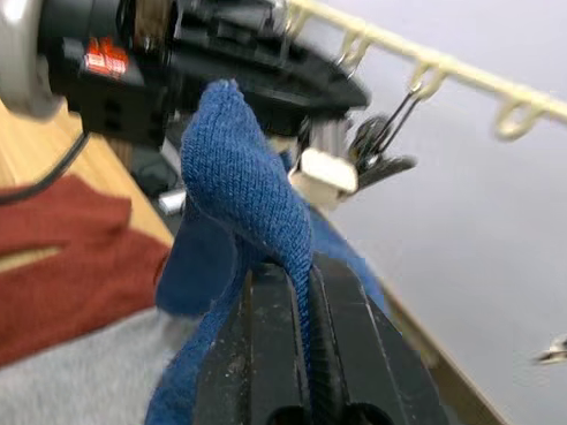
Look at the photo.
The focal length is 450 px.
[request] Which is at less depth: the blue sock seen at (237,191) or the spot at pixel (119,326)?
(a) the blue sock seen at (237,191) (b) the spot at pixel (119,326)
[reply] (a) the blue sock seen at (237,191)
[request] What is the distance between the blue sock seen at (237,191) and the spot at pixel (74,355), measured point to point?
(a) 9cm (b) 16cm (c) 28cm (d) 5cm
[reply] (c) 28cm
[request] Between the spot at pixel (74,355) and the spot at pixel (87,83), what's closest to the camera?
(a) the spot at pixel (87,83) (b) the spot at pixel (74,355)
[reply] (a) the spot at pixel (87,83)
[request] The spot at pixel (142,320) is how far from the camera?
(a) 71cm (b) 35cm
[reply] (b) 35cm
